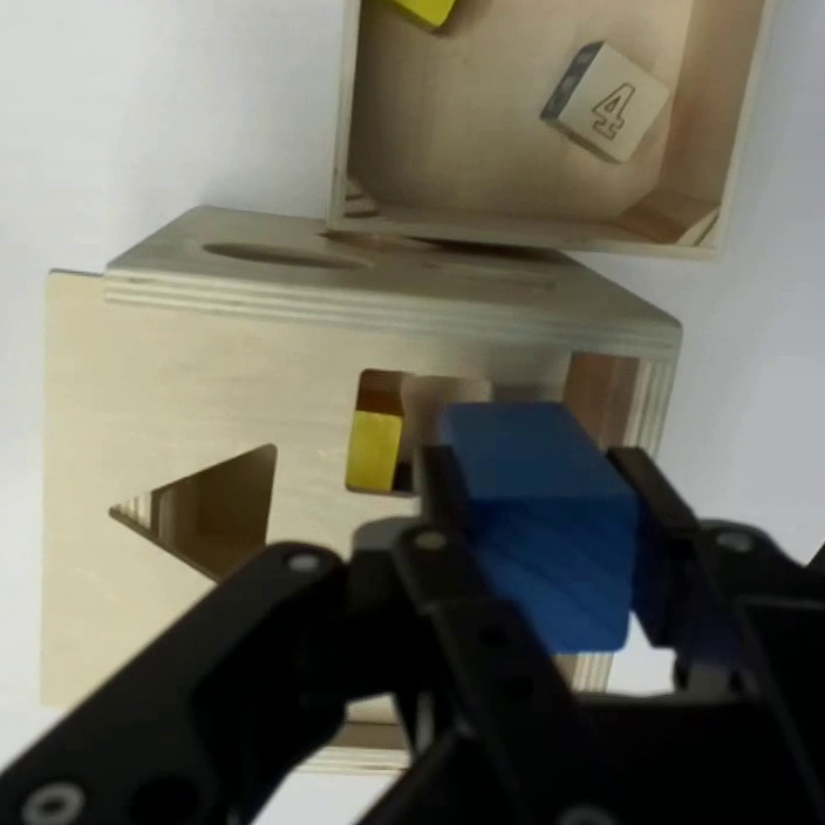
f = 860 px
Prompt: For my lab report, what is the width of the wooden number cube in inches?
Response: 1.4

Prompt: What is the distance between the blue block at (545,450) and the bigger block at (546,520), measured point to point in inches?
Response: 0.8

